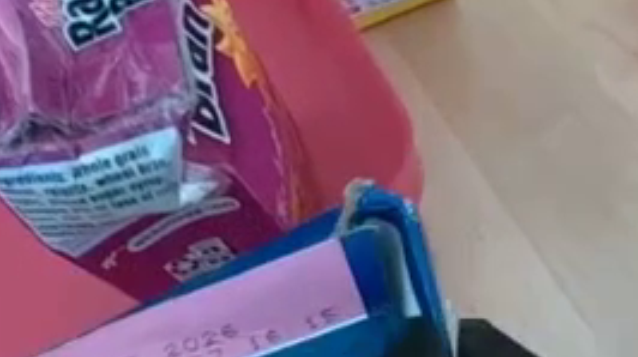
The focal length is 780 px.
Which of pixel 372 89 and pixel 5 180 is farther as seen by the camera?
pixel 372 89

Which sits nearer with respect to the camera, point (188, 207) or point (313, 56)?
point (188, 207)

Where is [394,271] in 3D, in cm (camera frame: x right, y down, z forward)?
(1.1, 1.4, 11.2)

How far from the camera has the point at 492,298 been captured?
0.219 meters

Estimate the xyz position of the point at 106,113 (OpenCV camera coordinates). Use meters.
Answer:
(-0.035, -0.011, 0.134)

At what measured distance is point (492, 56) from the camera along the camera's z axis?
254mm

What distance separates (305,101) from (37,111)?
0.455 feet

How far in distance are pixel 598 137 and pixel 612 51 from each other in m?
0.031

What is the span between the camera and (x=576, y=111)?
237 mm

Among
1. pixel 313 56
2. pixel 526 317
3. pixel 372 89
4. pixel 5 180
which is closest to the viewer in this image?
pixel 5 180

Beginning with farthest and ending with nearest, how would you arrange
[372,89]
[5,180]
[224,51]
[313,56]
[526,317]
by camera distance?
[313,56]
[526,317]
[372,89]
[224,51]
[5,180]

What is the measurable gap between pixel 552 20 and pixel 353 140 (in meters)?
0.076

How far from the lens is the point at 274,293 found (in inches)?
4.50

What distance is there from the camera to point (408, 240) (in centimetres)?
11.4

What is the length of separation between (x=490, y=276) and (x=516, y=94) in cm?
6.1

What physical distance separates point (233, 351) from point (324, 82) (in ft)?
0.547

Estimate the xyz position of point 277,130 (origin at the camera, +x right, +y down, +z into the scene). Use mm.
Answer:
(-10, -12, 198)

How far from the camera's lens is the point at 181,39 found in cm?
13.7

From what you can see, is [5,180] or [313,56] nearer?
[5,180]

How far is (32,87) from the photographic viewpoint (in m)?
0.139

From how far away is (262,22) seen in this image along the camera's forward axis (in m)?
0.288

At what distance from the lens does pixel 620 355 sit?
0.202 m
